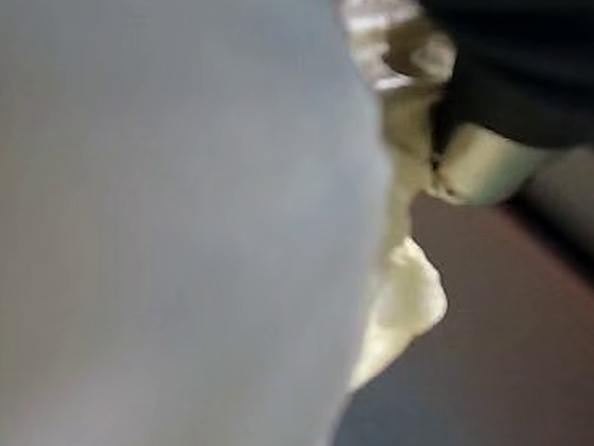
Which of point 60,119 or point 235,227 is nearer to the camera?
point 60,119

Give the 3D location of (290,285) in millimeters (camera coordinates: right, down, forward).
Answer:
(-1, 9, 71)

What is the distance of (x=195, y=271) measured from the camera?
5.7cm

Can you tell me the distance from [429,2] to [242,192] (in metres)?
0.038

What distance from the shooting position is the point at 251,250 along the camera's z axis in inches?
2.57

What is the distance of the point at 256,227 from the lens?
0.065m

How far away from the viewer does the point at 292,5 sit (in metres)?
0.058

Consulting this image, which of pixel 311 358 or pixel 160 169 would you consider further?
pixel 311 358

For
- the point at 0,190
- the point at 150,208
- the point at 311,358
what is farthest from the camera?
the point at 311,358

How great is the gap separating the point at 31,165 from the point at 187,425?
1.22 inches

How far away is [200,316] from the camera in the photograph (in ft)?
0.179

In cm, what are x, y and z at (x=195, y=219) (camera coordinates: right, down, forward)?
(-1.2, 0.0, 5.6)

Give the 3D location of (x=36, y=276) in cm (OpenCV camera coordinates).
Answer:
(-1.8, 0.4, 3.2)

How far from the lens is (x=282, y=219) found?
2.57 inches

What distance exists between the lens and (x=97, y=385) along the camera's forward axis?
0.036 m

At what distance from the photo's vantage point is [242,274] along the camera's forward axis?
0.212 feet

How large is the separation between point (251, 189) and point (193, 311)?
1.6cm

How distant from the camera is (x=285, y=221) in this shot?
6.6 cm

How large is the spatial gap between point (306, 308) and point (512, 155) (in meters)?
0.088

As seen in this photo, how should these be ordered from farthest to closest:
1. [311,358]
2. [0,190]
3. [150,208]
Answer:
[311,358]
[150,208]
[0,190]
